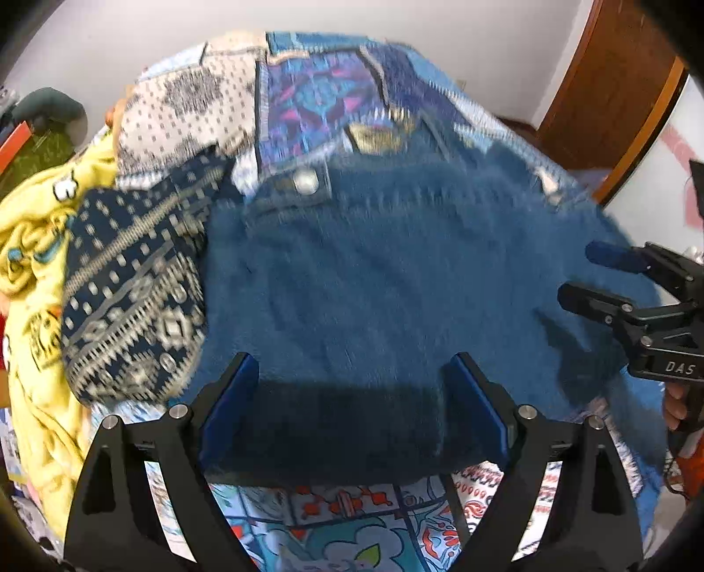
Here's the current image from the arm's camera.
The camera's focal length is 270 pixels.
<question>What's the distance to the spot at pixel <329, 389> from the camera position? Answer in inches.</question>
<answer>5.4</answer>
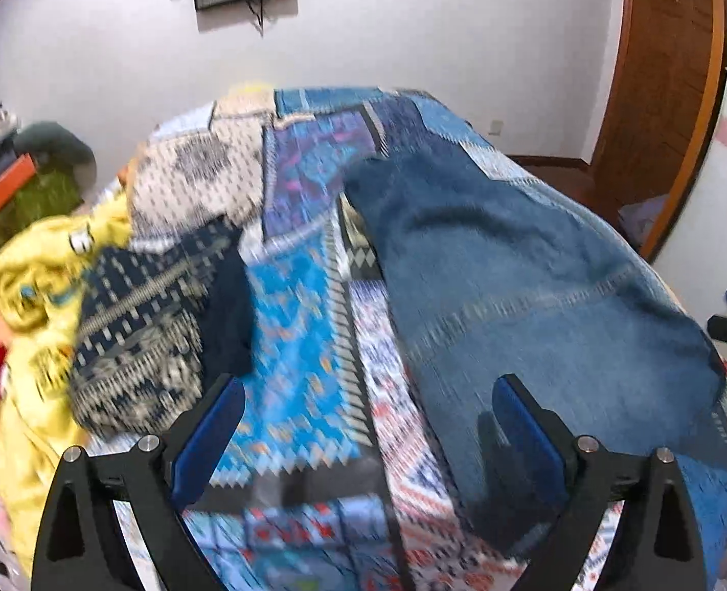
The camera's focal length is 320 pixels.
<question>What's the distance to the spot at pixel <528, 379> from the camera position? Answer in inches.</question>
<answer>5.4</answer>
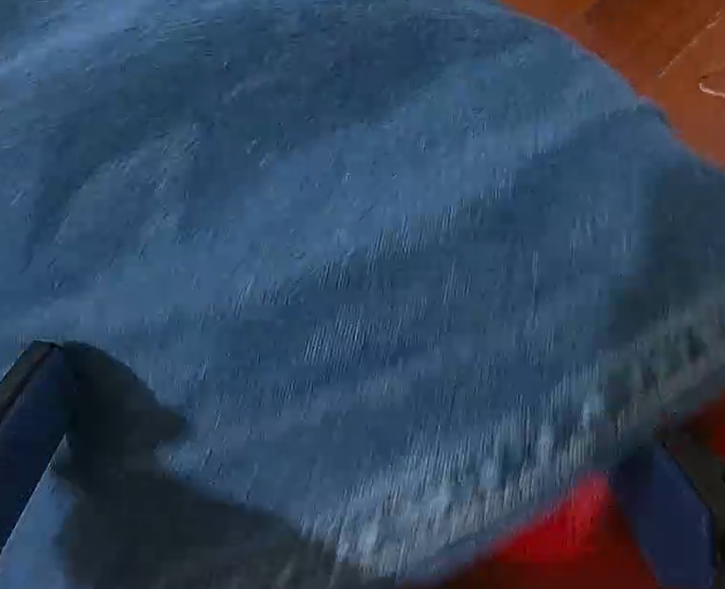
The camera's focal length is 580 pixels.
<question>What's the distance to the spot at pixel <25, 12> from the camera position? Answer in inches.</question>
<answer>5.1</answer>
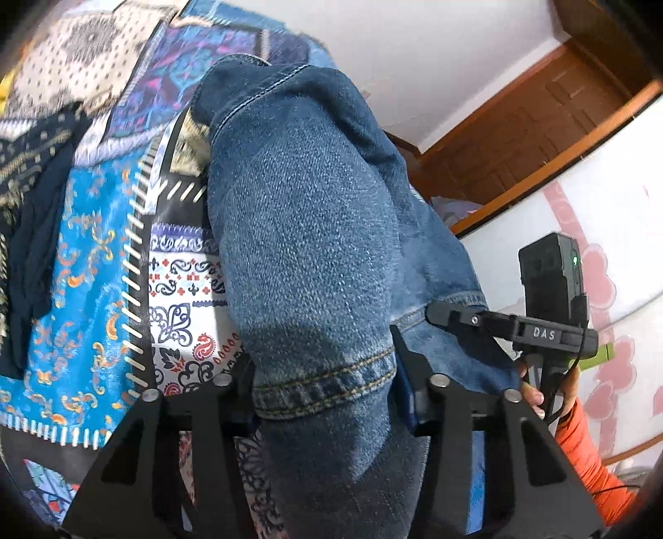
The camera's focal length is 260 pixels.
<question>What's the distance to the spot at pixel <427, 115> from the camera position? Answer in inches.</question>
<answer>63.6</answer>
